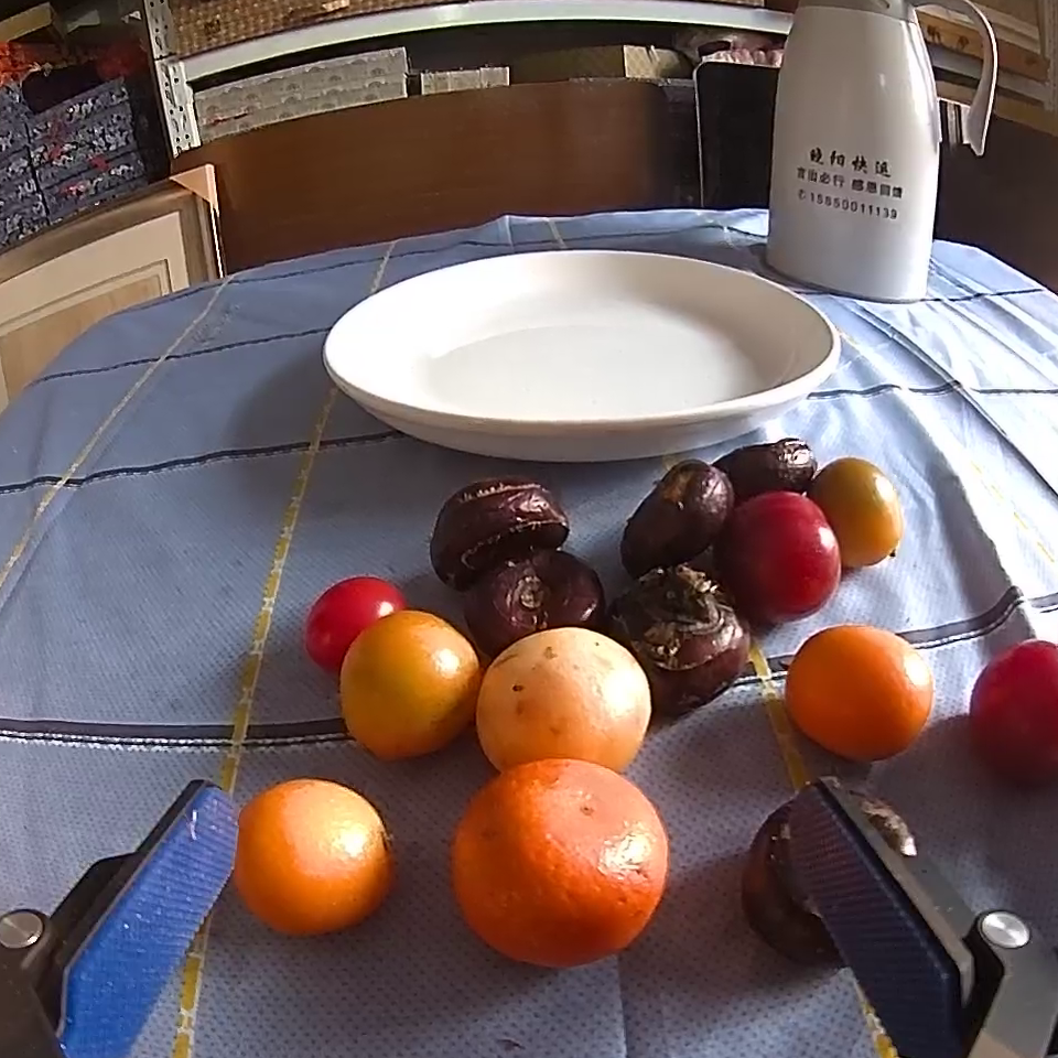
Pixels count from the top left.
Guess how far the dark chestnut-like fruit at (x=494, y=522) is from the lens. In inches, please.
~8.0 inches.

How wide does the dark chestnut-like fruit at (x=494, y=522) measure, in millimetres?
~26 millimetres.

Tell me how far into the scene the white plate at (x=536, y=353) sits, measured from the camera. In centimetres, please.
~35.5 centimetres.

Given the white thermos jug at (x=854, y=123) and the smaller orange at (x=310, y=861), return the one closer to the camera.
The smaller orange.

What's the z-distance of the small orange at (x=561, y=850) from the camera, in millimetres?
~119 millimetres.

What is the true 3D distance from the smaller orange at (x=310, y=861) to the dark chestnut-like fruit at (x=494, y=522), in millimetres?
~113 millimetres.

